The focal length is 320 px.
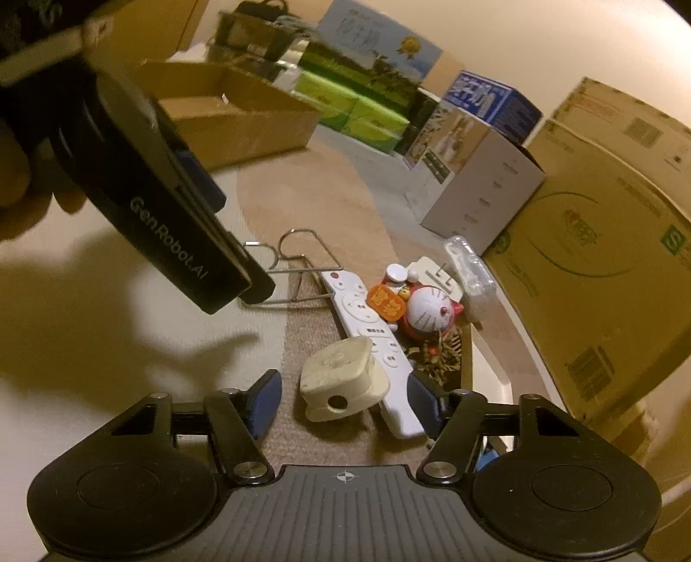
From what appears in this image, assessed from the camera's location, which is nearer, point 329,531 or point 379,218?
point 329,531

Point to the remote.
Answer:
[372, 341]

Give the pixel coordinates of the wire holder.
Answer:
(297,276)

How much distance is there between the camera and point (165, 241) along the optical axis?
78mm

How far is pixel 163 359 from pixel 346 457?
4.24 inches

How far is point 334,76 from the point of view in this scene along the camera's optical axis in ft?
1.90

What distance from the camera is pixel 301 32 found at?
0.96 metres

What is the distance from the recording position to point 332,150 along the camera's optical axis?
507mm

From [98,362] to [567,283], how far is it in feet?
1.53

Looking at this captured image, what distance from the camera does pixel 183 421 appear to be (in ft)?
0.26

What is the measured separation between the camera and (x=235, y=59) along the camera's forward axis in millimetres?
525

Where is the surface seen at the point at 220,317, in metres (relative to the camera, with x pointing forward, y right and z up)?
(0.180, -0.073, -0.011)

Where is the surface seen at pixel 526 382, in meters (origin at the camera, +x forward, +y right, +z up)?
(0.299, 0.195, -0.090)

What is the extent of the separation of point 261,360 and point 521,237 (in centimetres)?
42.3

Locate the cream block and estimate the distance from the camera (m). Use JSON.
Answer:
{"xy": [341, 379], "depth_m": 0.124}

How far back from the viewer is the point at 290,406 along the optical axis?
0.536 feet

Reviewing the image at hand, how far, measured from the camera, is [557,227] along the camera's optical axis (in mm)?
371

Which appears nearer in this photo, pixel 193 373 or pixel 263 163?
pixel 193 373

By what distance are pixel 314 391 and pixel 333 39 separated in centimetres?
70.2

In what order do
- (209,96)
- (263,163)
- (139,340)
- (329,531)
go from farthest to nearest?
(209,96) → (263,163) → (139,340) → (329,531)
